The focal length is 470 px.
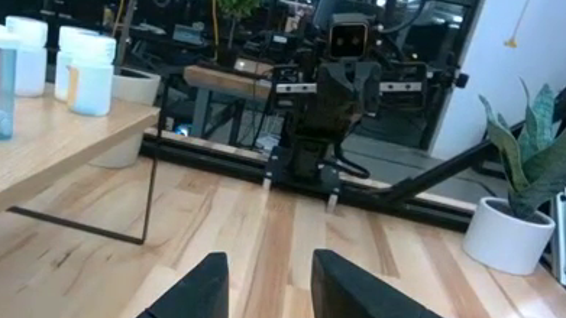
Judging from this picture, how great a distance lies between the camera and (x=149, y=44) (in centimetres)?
337.4

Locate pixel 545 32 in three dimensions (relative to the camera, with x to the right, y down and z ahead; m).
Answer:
(2.034, -0.984, 4.006)

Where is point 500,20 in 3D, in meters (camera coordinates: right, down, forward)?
(1.698, -1.085, 4.009)

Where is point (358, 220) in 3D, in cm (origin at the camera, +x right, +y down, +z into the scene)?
(11.0, 9.3, 71.6)

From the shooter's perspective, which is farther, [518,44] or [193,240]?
[518,44]

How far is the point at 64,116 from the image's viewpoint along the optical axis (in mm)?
346

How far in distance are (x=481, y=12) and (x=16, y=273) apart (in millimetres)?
4238

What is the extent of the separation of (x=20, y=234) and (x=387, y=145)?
12.280 ft

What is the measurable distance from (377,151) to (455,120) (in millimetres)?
844

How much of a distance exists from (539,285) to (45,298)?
1.974 feet

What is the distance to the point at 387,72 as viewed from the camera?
59.6 cm

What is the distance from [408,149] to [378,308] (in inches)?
160.68

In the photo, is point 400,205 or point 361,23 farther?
point 400,205

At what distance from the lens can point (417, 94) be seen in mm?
597

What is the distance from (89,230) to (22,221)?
0.229 feet

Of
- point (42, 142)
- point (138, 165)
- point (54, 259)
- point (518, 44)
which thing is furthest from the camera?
point (518, 44)

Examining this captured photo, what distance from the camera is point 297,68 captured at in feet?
1.970

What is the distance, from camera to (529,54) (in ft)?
13.254

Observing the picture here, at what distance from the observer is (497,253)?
2.158ft

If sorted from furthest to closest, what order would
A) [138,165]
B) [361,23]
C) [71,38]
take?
[138,165]
[361,23]
[71,38]

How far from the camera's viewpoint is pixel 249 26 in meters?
2.637

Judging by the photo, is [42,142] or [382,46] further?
[382,46]

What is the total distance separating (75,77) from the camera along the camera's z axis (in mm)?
378
